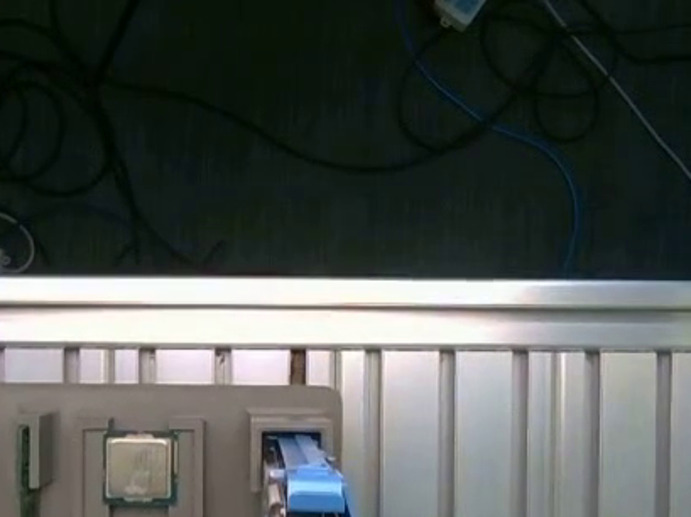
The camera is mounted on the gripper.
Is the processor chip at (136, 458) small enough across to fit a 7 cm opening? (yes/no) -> Yes
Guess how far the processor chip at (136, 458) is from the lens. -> 33.1 cm
